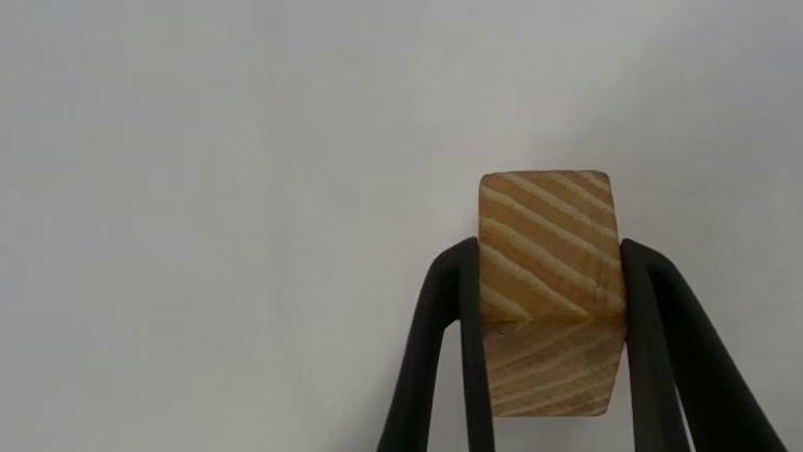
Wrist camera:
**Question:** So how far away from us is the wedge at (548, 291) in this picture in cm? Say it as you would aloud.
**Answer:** twelve centimetres

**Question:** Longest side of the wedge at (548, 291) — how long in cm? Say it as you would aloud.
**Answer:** five centimetres

